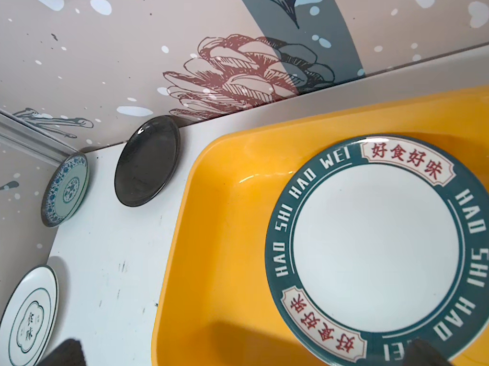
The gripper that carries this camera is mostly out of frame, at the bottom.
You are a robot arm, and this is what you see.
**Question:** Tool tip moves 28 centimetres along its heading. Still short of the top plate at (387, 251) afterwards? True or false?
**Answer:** False

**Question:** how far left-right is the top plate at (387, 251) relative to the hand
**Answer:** 120 millimetres right

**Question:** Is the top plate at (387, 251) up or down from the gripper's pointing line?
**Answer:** Down

